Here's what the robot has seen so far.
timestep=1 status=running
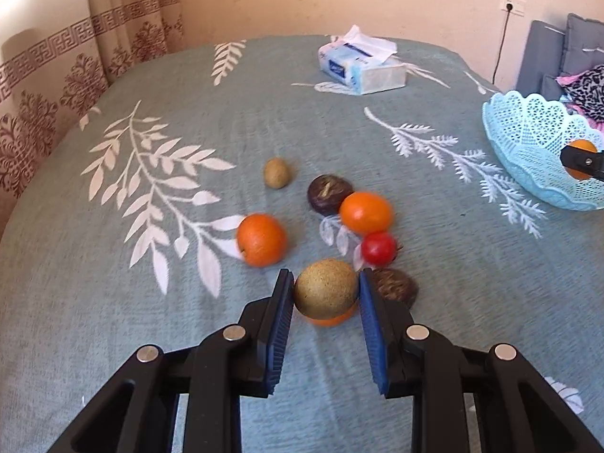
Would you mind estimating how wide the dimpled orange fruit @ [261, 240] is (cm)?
3.7 cm
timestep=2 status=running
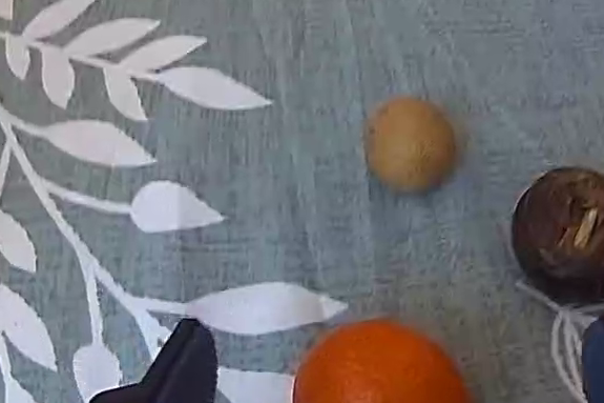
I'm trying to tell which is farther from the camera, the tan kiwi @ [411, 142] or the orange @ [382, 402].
the tan kiwi
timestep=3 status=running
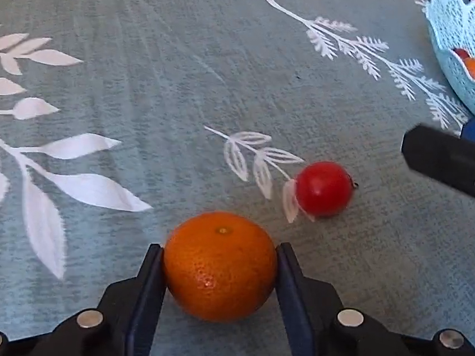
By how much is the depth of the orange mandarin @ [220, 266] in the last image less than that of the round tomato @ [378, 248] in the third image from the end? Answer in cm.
10.8 cm
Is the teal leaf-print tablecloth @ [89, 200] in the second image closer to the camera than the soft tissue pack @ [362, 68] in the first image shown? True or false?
true
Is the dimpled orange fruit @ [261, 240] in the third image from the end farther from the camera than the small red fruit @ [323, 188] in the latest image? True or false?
true
